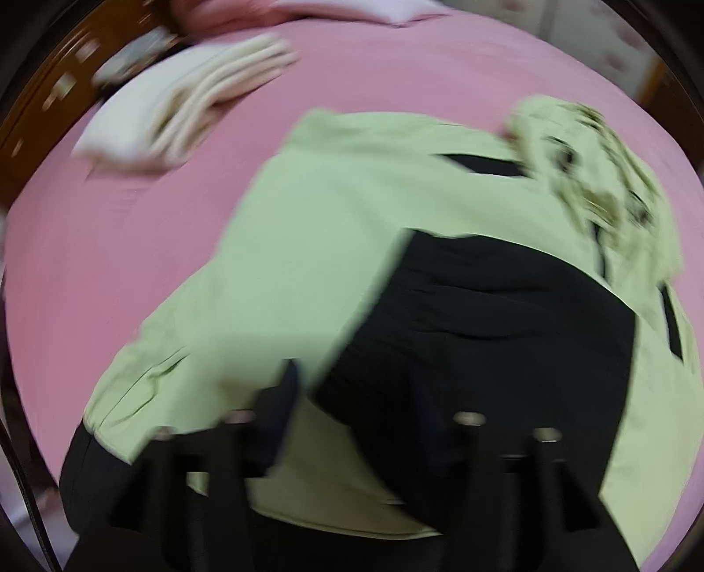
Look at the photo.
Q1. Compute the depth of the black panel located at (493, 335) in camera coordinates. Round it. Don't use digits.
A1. thirteen centimetres

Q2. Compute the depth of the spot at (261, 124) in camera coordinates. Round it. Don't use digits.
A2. twenty-four centimetres

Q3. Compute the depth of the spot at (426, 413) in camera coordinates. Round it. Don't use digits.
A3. eight centimetres

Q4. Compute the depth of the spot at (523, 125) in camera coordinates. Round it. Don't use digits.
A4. twenty-one centimetres

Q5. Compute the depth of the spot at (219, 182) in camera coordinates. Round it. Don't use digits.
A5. twenty-two centimetres

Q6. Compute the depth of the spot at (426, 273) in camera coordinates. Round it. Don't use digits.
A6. fourteen centimetres

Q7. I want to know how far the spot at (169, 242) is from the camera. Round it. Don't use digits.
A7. twenty-one centimetres

